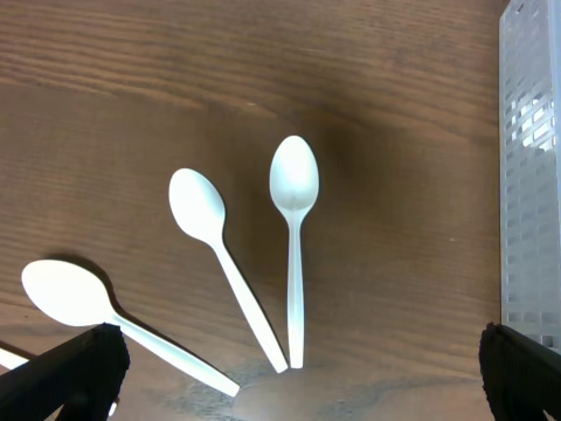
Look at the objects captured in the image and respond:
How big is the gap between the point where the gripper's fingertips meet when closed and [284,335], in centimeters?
18.1

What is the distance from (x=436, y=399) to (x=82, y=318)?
0.25 meters

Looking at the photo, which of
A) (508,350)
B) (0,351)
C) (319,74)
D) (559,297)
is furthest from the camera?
(319,74)

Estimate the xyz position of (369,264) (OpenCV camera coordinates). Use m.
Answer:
(0.067, 0.040, 0.280)

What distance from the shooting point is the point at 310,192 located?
286 mm

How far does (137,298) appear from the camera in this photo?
27.6 cm

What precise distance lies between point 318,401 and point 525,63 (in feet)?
0.94

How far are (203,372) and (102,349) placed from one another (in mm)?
192

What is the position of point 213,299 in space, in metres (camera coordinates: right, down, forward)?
(-0.048, 0.064, 0.275)

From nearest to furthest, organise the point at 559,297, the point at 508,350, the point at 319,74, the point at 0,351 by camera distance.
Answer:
the point at 508,350 < the point at 559,297 < the point at 0,351 < the point at 319,74

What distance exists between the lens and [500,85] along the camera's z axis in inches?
12.48

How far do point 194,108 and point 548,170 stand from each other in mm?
259

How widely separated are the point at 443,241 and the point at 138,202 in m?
0.23

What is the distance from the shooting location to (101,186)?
298mm

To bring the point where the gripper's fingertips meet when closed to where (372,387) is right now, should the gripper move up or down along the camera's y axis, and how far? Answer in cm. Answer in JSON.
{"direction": "down", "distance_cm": 8.9}

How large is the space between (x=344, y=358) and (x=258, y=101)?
0.692ft

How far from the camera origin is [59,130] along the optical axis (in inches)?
12.24

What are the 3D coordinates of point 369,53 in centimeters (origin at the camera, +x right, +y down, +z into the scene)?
(7.8, -13.8, 32.8)

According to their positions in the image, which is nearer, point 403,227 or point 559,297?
point 559,297

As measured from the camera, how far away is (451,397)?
0.840 feet

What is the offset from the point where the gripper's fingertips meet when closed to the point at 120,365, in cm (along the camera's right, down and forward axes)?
(-4.4, 0.6, 0.3)

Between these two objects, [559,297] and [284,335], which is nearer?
[559,297]

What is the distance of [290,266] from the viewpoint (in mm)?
280

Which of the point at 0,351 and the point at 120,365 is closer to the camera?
the point at 120,365

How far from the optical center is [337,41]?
0.33 metres

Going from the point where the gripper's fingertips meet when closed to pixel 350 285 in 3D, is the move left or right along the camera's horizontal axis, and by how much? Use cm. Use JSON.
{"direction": "right", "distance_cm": 4.7}

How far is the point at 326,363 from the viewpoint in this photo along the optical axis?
10.36 inches
